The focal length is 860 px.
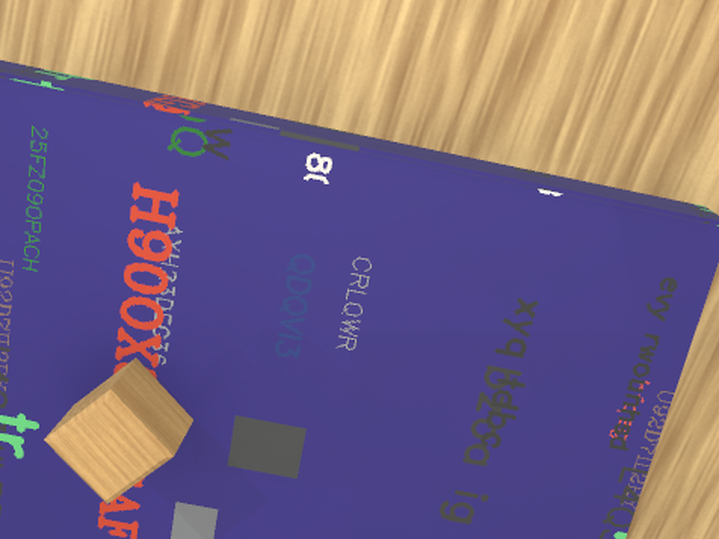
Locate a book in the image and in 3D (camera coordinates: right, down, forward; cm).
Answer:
[280, 301], at (-1.8, 0.7, 20.2)

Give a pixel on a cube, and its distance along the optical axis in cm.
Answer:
[121,431], 19.1 cm

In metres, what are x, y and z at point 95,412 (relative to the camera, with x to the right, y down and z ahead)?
(-0.058, 0.032, 0.190)

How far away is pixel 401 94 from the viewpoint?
20.6cm

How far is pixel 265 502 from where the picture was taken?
0.218 m

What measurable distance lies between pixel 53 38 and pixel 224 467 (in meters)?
0.111

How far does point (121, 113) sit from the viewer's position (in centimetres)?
19.2

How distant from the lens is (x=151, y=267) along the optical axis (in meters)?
0.202

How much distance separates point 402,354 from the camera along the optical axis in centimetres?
20.4

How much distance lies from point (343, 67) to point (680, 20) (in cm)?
7.8

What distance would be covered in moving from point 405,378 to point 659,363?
6.0 cm

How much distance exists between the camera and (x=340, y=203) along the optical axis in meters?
0.195

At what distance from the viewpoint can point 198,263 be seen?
0.659 feet

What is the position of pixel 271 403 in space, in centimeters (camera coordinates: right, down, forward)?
(-2.1, 3.3, 21.0)

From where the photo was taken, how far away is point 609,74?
201 mm
